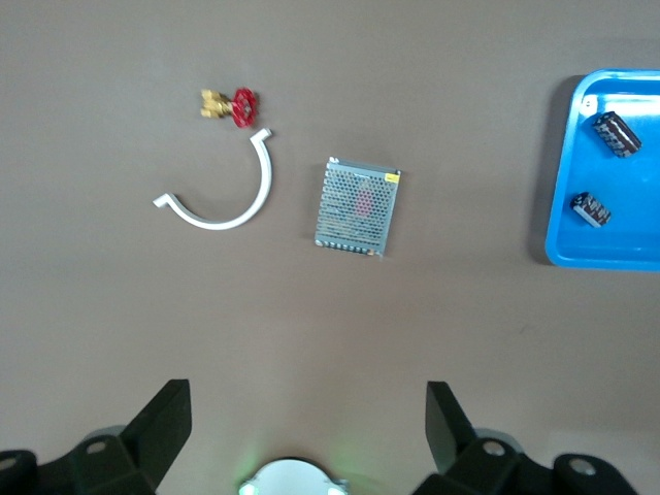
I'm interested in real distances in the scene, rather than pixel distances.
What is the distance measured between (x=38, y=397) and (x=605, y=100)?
1020 millimetres

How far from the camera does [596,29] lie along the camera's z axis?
0.515 metres

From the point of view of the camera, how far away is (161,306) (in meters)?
0.648

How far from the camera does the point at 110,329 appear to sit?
66.3 cm

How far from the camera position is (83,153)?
0.586m

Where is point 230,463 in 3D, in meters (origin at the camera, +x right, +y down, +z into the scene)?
(-0.188, 0.387, 0.726)

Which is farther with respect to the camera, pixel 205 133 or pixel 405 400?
pixel 405 400

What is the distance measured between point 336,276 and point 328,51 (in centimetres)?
32.1

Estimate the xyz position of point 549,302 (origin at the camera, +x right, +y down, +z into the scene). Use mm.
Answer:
(336, 79, 618)

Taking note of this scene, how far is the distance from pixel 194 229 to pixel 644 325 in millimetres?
716

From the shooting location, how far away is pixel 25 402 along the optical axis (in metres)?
0.709

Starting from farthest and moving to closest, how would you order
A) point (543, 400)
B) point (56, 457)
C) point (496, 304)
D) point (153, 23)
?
1. point (56, 457)
2. point (543, 400)
3. point (496, 304)
4. point (153, 23)

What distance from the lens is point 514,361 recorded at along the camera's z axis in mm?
647

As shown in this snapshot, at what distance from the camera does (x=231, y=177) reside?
0.587m

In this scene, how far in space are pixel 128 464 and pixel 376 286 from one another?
0.541 meters

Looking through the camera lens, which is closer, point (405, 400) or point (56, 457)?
point (405, 400)

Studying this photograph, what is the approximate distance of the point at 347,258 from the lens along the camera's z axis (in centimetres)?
61.3
